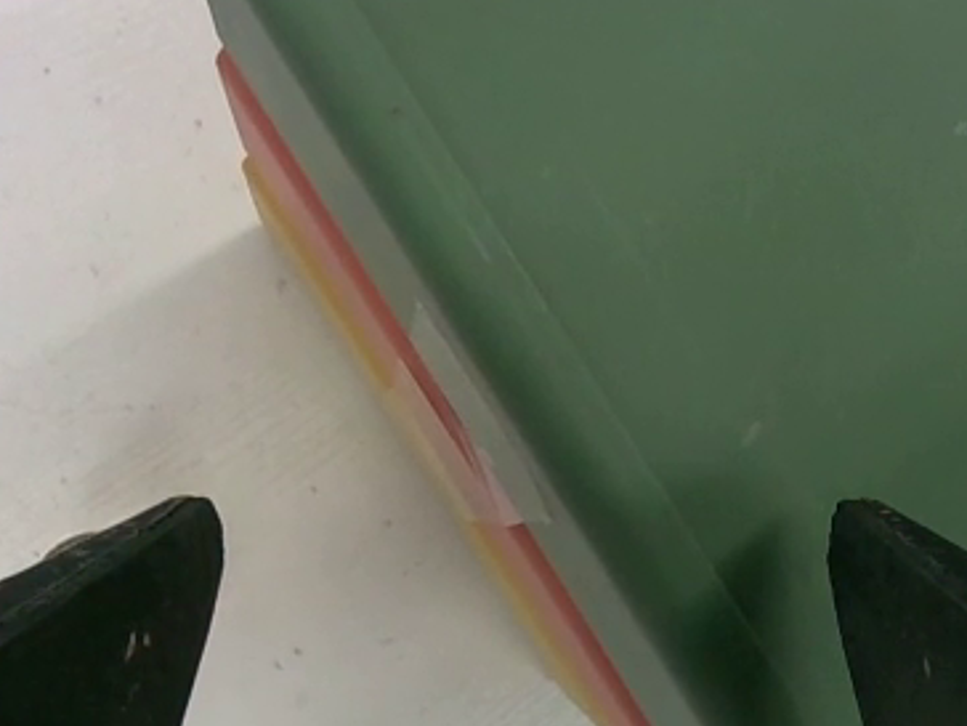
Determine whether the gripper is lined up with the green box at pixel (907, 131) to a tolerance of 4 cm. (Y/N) N
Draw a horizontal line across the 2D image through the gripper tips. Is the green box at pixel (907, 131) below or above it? above
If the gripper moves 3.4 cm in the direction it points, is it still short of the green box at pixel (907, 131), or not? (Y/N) Y
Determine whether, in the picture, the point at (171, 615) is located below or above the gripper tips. below
